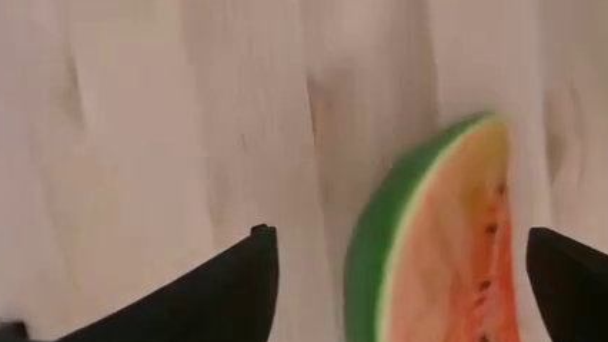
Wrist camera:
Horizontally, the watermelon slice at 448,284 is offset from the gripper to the right.
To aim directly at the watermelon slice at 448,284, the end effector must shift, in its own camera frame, down.
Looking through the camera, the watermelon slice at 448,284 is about 15.4cm away.
